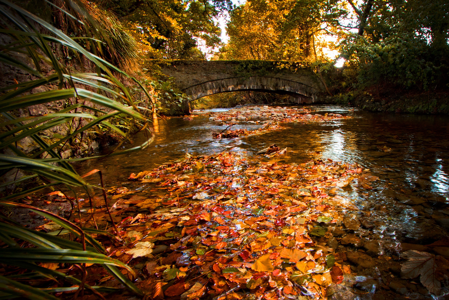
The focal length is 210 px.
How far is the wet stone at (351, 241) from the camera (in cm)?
110.1
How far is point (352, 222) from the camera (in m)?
1.242
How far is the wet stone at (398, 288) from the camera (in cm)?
83.4
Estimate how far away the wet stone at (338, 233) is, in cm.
116.8
